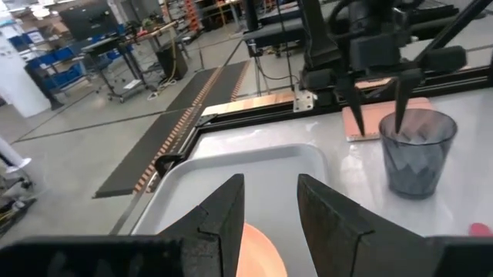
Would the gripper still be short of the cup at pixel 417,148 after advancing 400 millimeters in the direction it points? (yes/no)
no
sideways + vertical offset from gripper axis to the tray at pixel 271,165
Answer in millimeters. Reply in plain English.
Aligning the claw with the tray at pixel 271,165 in the gripper's frame takes 39 millimeters to the right and 185 millimeters down.
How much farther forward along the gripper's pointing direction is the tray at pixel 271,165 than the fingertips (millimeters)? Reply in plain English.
The forward distance from the fingertips along the approach axis to the tray at pixel 271,165 is 404 millimeters.
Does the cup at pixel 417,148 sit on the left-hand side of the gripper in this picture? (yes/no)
no
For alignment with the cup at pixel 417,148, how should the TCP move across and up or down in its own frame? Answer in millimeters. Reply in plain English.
The sideways and vertical offset from the gripper's axis to the cup at pixel 417,148 is 214 millimeters to the right and 68 millimeters down.
